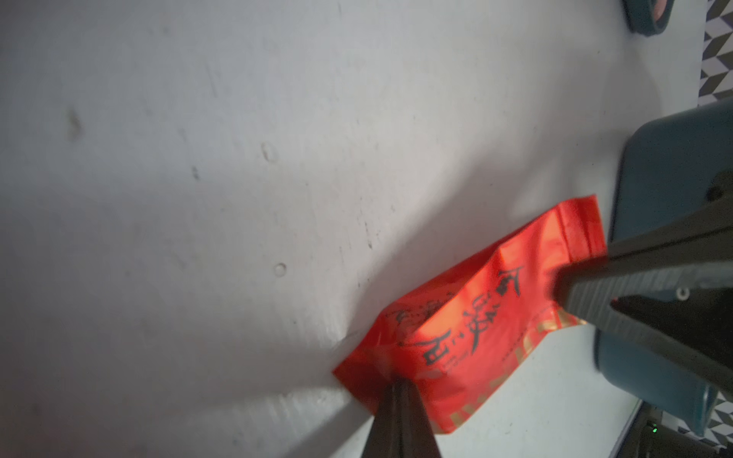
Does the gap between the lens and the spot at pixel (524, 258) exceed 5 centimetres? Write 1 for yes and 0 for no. 1
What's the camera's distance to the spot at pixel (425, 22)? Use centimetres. roughly 9.2 centimetres
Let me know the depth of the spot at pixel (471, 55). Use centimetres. roughly 10.7 centimetres
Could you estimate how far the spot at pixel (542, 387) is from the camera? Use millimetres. roughly 177 millimetres
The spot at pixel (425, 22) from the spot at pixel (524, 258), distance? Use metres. roughly 0.091 metres
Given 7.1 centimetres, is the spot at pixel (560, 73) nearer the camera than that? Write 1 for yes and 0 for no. 0
